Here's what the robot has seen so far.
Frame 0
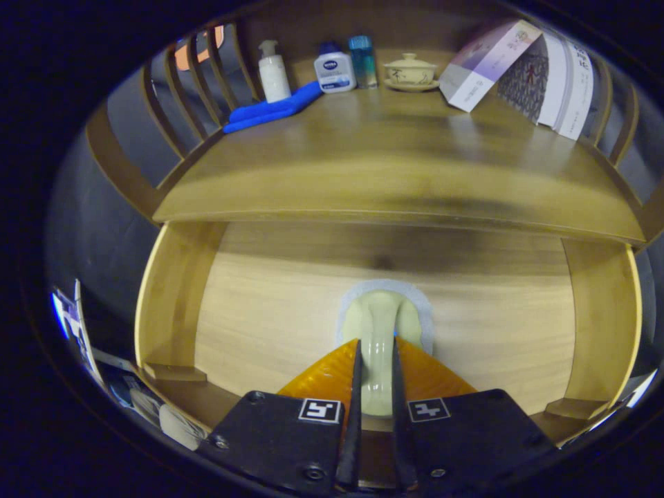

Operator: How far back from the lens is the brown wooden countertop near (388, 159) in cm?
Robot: 15.3 centimeters
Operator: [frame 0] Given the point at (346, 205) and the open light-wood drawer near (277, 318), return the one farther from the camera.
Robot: the open light-wood drawer near (277, 318)
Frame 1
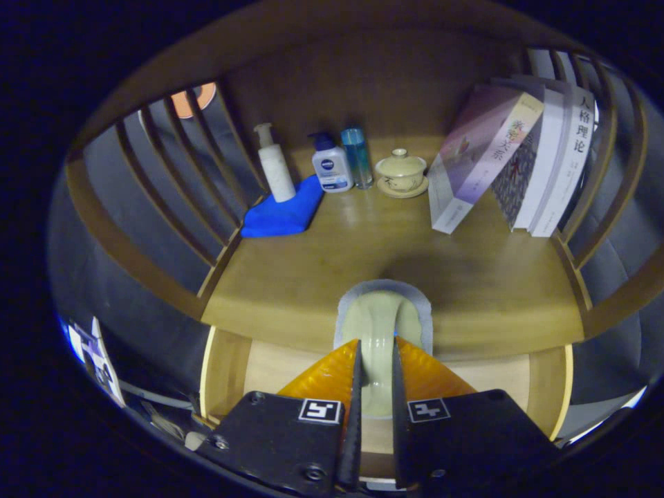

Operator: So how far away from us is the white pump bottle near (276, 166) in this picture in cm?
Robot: 38.3 centimeters
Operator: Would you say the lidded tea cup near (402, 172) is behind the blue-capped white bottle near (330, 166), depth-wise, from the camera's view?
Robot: no
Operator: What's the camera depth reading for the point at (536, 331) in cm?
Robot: 14.2 centimeters
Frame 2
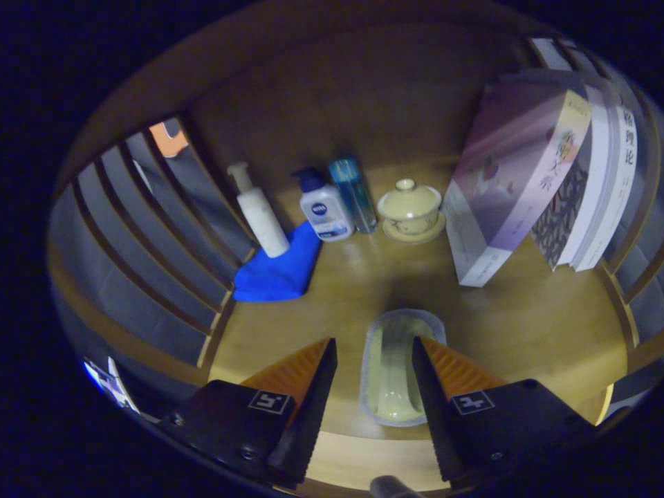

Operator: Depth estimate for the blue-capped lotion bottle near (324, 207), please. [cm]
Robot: 30.7 centimeters
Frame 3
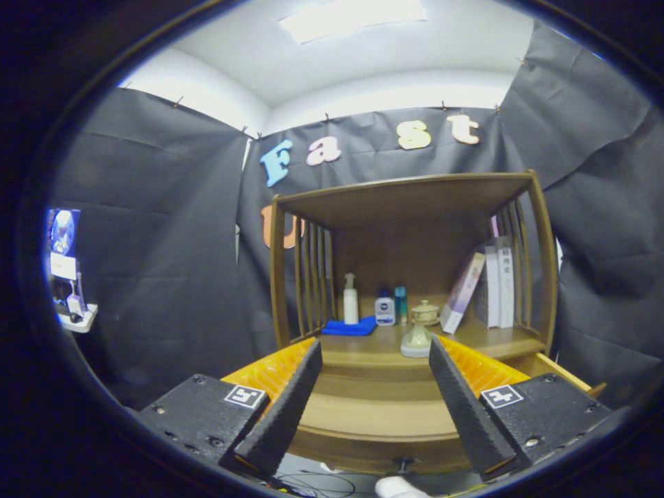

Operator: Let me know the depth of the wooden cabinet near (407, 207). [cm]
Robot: 52.8 centimeters
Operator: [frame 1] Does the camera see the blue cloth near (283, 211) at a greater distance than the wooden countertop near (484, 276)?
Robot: yes
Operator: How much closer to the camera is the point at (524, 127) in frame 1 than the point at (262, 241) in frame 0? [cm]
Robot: 18.6 centimeters
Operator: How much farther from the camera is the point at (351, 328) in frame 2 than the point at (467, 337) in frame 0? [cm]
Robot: 5.7 centimeters
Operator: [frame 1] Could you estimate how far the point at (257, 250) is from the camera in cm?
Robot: 36.5 centimeters
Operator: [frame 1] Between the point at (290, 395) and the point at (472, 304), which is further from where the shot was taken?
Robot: the point at (472, 304)
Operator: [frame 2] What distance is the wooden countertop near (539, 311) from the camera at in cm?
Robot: 13.7 centimeters
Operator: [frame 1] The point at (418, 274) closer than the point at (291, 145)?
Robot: yes
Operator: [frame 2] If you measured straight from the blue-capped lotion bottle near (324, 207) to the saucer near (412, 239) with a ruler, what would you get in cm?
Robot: 13.1 centimeters
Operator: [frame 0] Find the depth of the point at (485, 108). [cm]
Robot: 18.4 centimeters
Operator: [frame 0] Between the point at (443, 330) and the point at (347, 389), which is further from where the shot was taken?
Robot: the point at (443, 330)
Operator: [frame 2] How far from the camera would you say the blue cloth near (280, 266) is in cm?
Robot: 32.9 centimeters
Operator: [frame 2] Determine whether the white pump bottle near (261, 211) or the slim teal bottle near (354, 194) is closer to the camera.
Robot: the slim teal bottle
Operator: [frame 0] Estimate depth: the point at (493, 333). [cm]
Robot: 16.3 centimeters
